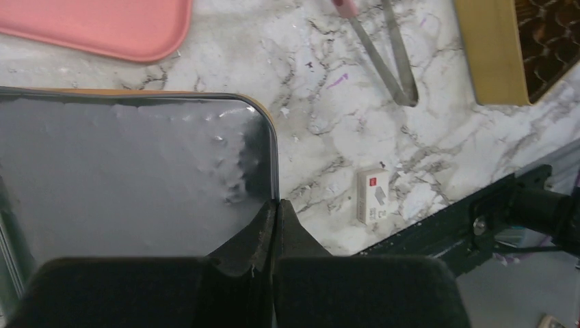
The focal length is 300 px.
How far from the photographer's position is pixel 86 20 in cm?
18.5

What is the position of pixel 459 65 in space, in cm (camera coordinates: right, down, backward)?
(19.7, -12.1, -34.7)

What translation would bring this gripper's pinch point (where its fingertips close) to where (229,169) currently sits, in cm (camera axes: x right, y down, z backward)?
(-2.6, -1.8, -0.8)

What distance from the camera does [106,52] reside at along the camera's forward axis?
0.620ft

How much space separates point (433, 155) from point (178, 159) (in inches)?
12.16

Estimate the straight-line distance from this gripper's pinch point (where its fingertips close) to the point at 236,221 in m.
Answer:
0.033

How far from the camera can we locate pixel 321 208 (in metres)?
0.302

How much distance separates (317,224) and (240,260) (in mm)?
235

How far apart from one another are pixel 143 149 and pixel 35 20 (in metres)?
0.108

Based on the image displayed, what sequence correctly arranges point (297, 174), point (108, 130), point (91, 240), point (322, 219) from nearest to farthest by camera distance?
point (108, 130) < point (91, 240) < point (297, 174) < point (322, 219)

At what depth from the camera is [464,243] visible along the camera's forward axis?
425 mm

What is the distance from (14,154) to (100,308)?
7.46 inches

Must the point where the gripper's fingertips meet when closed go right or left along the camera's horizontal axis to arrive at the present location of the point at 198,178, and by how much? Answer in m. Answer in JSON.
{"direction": "left", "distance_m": 0.045}

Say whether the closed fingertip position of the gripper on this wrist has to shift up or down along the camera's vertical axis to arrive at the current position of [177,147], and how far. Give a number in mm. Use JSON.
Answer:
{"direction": "up", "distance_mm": 29}

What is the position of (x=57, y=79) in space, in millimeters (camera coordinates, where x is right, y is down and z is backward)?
(-150, -56, -187)

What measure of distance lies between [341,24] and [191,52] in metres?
0.137

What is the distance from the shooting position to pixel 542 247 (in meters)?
0.427

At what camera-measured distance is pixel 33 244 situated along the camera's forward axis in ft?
0.601

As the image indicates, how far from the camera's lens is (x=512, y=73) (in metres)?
0.317

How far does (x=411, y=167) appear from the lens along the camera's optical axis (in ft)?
1.142

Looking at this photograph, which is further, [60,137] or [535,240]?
[535,240]

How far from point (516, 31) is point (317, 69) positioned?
0.205 m

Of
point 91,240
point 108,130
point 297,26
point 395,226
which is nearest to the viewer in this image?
point 108,130

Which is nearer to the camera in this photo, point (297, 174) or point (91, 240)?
point (91, 240)

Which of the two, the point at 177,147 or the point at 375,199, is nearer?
the point at 177,147

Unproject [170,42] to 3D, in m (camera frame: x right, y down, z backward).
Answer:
(-0.086, -0.088, -0.206)

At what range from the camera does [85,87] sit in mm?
193
